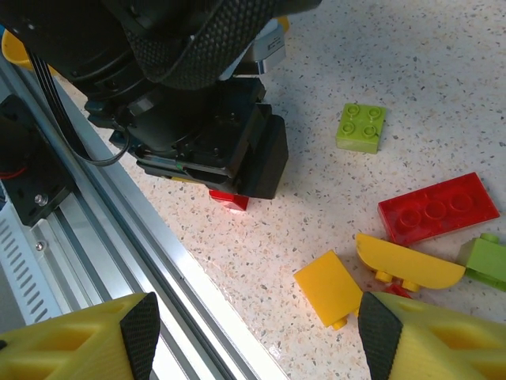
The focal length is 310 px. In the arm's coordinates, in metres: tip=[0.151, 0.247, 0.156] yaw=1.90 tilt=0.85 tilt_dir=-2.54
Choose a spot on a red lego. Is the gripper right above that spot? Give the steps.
Red lego: at (452, 205)
Where the gripper would land: (312, 306)
Gap right in the image: about 0.094 m
Gap up in the image: about 0.061 m
Image right, in the arm's axes = (cos(yaw), sin(yaw)) = (cos(1.90), sin(1.90)) = (-0.323, 0.946)
Image up, in the arm's axes = (-sin(yaw), cos(yaw)) = (-0.946, -0.323)
Move = gap right * image right + gap up * image up = 0.094 * (-0.323, 0.946) + 0.061 * (-0.946, -0.323) = (-0.088, 0.069) m
Goal = tip + move = (0.151, 0.247) + (-0.088, 0.069) = (0.063, 0.316) m
Length of the move = sqrt((-0.088)^2 + 0.069^2) = 0.112 m
Lined up (within 0.02 m)? 0.112 >= 0.02, so no
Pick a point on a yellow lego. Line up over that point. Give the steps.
Yellow lego: at (333, 293)
Where the gripper would land: (312, 306)
Gap right in the image: about 0.013 m
Gap up in the image: about 0.008 m
Image right, in the arm's axes = (cos(yaw), sin(yaw)) = (cos(1.90), sin(1.90)) = (-0.323, 0.946)
Image up, in the arm's axes = (-sin(yaw), cos(yaw)) = (-0.946, -0.323)
Move = gap right * image right + gap up * image up = 0.013 * (-0.323, 0.946) + 0.008 * (-0.946, -0.323) = (-0.012, 0.010) m
Goal = tip + move = (0.151, 0.247) + (-0.012, 0.010) = (0.139, 0.257) m
Length of the move = sqrt((-0.012)^2 + 0.010^2) = 0.016 m
Lined up before the move (within 0.02 m)? 0.016 < 0.02, so yes
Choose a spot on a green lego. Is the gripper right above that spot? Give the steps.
Green lego: at (360, 126)
Where the gripper would land: (312, 306)
Gap right in the image: about 0.044 m
Gap up in the image: about 0.130 m
Image right, in the arm's axes = (cos(yaw), sin(yaw)) = (cos(1.90), sin(1.90)) = (-0.323, 0.946)
Image up, in the arm's axes = (-sin(yaw), cos(yaw)) = (-0.946, -0.323)
Move = gap right * image right + gap up * image up = 0.044 * (-0.323, 0.946) + 0.130 * (-0.946, -0.323) = (-0.137, 0.000) m
Goal = tip + move = (0.151, 0.247) + (-0.137, 0.000) = (0.014, 0.247) m
Length of the move = sqrt((-0.137)^2 + 0.000^2) = 0.137 m
Lined up (within 0.02 m)? 0.137 >= 0.02, so no
